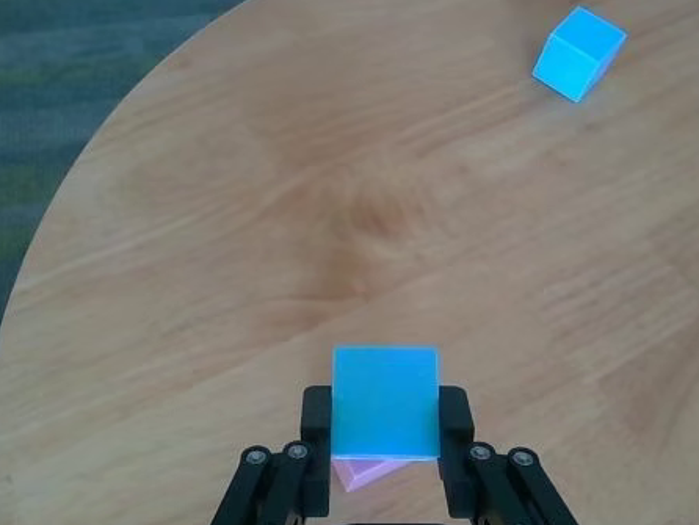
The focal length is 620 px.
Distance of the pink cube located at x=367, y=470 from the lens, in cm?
Around 23cm
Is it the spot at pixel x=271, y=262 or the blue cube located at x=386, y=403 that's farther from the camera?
The spot at pixel x=271, y=262
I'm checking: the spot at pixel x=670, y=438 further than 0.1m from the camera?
Yes
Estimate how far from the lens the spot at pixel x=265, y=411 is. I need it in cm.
Around 24cm
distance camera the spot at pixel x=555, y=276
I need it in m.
Around 0.28m
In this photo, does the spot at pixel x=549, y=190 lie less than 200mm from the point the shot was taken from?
No
